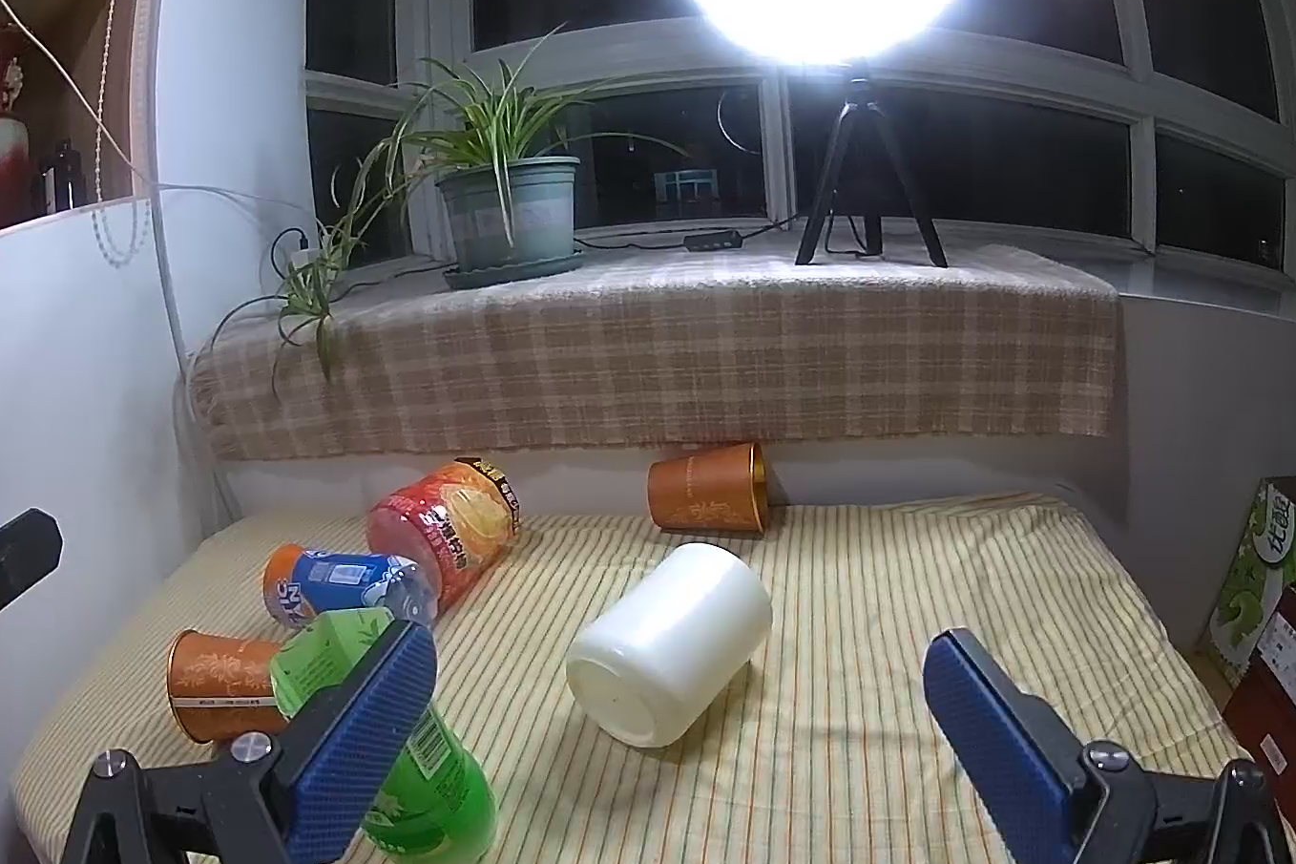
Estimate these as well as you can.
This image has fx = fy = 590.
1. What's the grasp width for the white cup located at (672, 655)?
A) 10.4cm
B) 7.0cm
B)
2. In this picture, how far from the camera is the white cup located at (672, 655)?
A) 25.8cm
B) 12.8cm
A)
